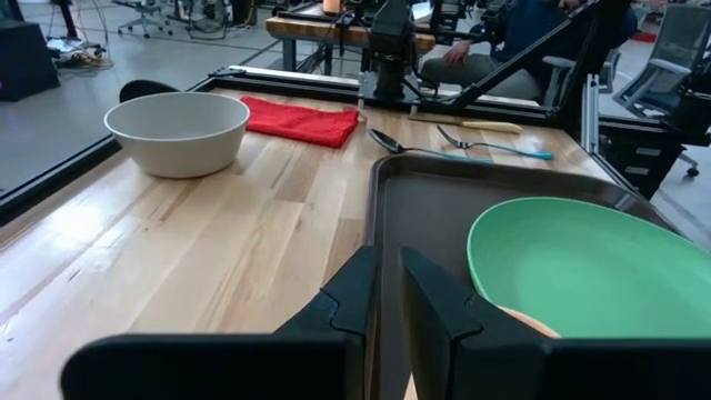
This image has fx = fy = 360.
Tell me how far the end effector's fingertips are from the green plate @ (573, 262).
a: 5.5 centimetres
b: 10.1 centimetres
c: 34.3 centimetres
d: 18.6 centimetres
c: 34.3 centimetres
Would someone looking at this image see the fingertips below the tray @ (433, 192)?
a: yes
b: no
a: yes
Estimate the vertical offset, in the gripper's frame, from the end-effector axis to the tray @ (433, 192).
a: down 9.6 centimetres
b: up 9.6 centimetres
a: down 9.6 centimetres
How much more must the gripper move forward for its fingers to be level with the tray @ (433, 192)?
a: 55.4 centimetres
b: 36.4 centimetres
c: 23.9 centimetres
b: 36.4 centimetres
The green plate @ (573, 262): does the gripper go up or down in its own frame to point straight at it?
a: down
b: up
a: down
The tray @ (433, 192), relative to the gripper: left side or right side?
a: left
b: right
b: right
